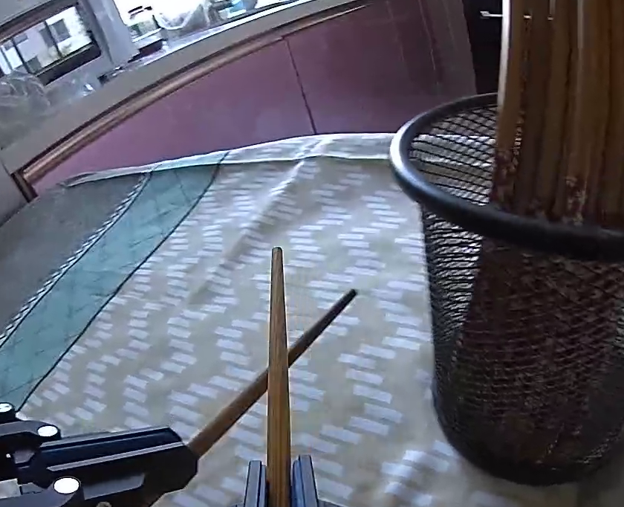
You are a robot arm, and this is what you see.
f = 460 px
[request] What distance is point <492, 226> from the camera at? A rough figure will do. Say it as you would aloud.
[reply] Eighty-one millimetres.
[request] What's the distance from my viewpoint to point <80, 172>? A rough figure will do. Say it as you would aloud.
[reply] Six hundred seventy millimetres.
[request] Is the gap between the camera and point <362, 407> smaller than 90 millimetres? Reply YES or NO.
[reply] NO.
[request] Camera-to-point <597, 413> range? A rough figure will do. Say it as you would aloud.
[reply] One hundred four millimetres.
